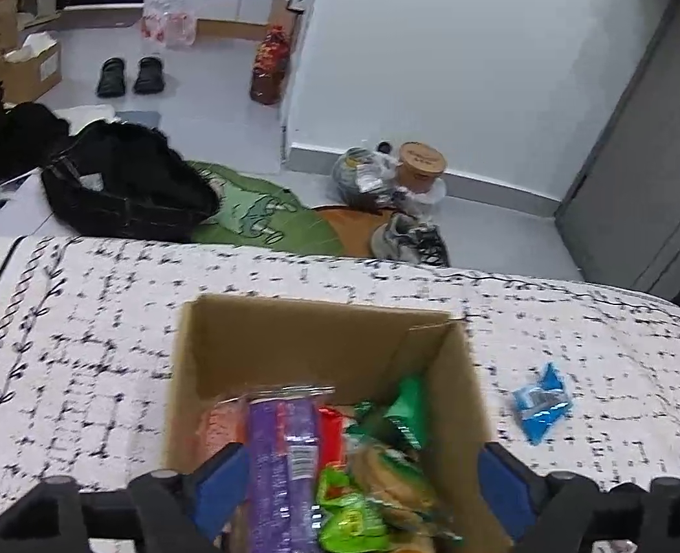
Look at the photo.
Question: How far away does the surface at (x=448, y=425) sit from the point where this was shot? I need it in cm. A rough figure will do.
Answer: 26 centimetres

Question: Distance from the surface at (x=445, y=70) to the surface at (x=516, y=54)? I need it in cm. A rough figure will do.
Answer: 21 centimetres

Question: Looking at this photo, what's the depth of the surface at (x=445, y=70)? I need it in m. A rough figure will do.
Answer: 1.23 metres

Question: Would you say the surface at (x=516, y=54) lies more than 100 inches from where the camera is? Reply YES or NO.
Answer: NO

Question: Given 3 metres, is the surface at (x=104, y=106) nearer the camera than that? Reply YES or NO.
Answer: YES

